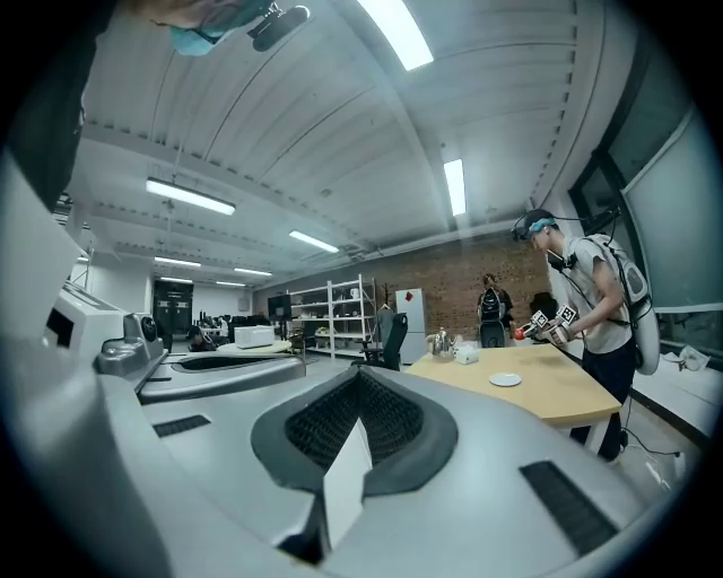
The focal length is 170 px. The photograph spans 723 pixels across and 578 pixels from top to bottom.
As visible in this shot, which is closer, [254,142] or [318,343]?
[254,142]

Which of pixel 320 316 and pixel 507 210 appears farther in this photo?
pixel 320 316

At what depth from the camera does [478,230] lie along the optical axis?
289.3cm

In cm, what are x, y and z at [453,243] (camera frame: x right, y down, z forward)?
(200.9, -90.5, 342.4)

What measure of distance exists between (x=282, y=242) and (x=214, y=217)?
166.5cm

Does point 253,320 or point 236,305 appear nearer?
point 253,320

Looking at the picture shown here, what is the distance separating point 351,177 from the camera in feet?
6.760

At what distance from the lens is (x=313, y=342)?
3955 mm

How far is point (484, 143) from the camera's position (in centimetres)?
138.4

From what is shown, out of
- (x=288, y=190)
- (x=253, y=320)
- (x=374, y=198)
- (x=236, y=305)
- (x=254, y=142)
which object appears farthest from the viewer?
(x=236, y=305)

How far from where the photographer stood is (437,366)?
1.005 metres

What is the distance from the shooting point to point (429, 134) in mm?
1392

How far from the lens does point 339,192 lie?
2.354 meters

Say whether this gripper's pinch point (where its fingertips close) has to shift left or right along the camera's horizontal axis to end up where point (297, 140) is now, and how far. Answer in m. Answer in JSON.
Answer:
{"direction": "left", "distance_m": 0.654}

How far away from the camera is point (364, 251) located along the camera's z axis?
4.244 meters

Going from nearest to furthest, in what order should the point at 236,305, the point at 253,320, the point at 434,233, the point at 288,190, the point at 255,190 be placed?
the point at 255,190
the point at 288,190
the point at 253,320
the point at 434,233
the point at 236,305

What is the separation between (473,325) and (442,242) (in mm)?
1869

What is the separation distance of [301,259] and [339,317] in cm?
206.1

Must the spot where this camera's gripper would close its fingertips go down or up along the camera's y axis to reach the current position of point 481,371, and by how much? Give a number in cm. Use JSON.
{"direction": "down", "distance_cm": 43.9}

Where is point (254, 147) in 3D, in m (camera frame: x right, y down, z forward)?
(-1.140, -1.468, 1.352)

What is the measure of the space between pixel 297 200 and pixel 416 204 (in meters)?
1.975

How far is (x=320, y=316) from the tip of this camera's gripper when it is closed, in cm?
479.2

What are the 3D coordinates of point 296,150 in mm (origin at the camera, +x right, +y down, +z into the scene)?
(-712, -1470, 1526)

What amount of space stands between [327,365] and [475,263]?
3883 millimetres

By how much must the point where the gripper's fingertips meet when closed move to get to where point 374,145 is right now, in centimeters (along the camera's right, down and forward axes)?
(14.7, -157.3, 144.9)

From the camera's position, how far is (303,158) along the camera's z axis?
1.654 m

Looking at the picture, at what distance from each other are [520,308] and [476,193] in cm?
229.5
